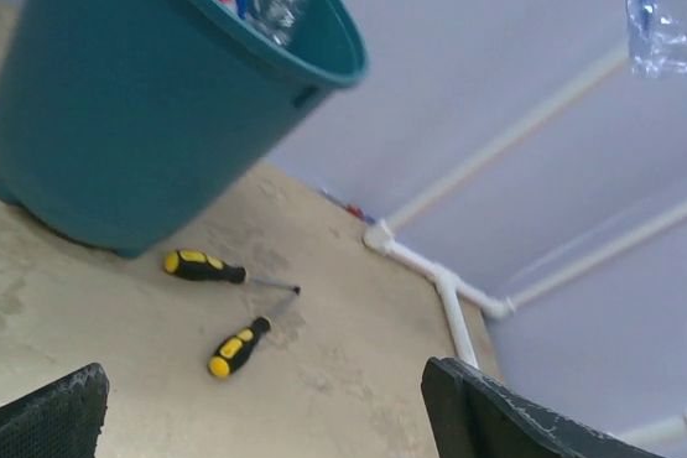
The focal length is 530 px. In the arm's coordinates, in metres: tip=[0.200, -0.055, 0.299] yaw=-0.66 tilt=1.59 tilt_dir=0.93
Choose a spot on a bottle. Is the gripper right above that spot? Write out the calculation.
Bottle: at (267, 19)
Where the gripper would land: below the picture
Gap right in the picture ≈ 0.017 m
Gap up in the picture ≈ 0.387 m
Picture right, in the arm's axes = (cos(yaw), sin(yaw)) = (cos(-0.66), sin(-0.66)) = (0.790, -0.613)
Picture up, in the arm's axes = (-sin(yaw), cos(yaw)) = (0.613, 0.790)
Move = gap right × picture right + gap up × picture up = 0.017 × (0.790, -0.613) + 0.387 × (0.613, 0.790) = (0.251, 0.295) m
New position = tip + move = (0.200, -0.055) + (0.251, 0.295) = (0.451, 0.240) m
Length of the move = √(0.251² + 0.295²) = 0.387 m
Lined up (within 0.02 m)? 0.387 ≥ 0.02, so no
